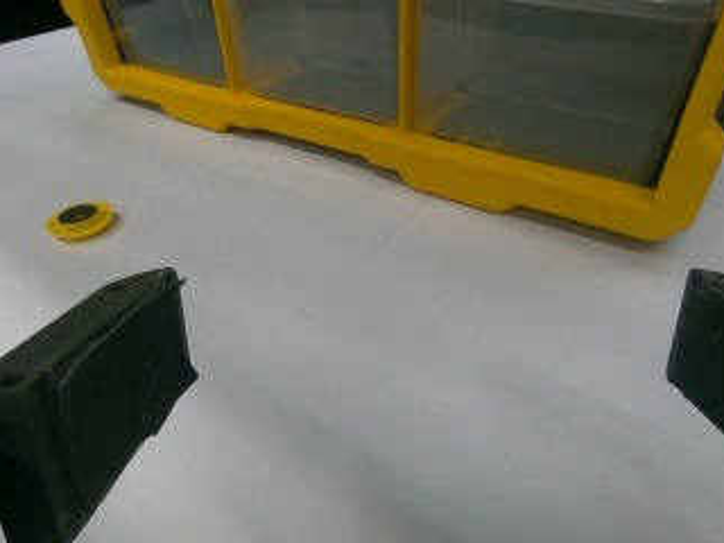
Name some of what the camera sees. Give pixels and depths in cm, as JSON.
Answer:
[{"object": "disc", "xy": [82, 218], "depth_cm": 23.7}]

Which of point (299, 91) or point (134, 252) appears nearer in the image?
point (134, 252)

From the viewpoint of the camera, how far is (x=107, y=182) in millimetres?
278

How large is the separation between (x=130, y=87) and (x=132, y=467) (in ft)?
0.962

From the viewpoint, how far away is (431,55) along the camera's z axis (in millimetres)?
222

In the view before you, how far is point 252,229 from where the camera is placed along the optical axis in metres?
0.237

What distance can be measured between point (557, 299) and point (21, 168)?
30.5 centimetres

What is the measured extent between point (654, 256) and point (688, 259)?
0.014 meters

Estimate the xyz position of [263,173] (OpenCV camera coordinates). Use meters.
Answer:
(-0.055, -0.055, 0.278)

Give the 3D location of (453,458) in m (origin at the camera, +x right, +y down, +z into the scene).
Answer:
(0.027, 0.054, 0.142)

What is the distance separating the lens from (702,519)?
0.124 metres

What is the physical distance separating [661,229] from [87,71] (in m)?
0.460

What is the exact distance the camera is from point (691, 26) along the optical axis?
0.162m

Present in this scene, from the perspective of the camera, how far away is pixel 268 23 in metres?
0.266

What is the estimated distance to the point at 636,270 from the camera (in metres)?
0.199

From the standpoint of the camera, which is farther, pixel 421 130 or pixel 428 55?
pixel 421 130

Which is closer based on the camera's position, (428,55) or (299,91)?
(428,55)

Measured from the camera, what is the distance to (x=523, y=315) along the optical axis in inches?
7.23
